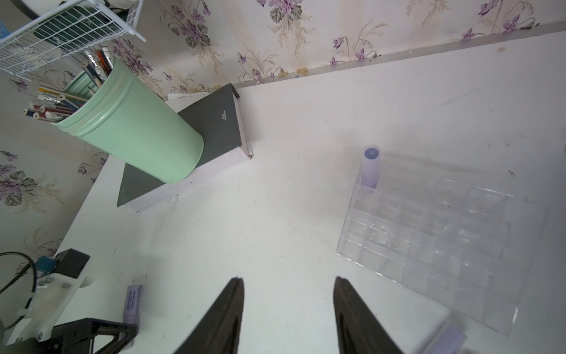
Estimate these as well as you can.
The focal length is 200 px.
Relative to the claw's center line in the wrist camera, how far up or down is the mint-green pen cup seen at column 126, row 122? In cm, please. up: 3.3
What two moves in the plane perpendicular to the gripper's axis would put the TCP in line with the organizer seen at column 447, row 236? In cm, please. right: 18.6, down: 7.3
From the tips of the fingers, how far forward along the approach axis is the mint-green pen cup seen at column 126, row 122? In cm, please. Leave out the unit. 18.7
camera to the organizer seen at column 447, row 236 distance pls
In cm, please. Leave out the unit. 22.9
